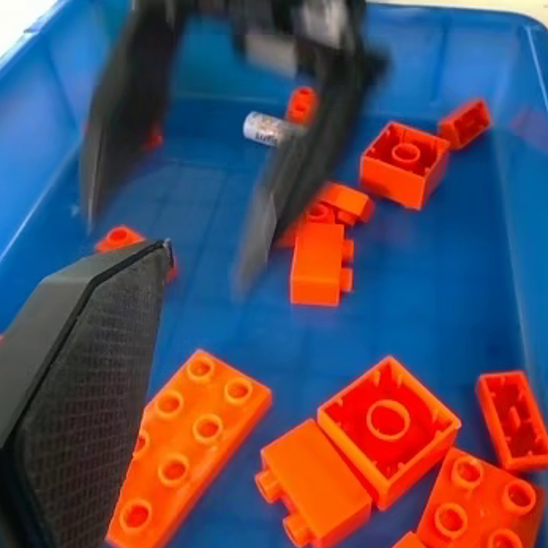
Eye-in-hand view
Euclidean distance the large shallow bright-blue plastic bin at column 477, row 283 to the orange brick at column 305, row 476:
10.7 cm
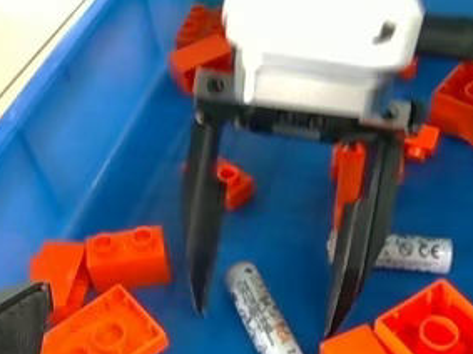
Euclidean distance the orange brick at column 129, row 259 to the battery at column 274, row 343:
6.4 cm
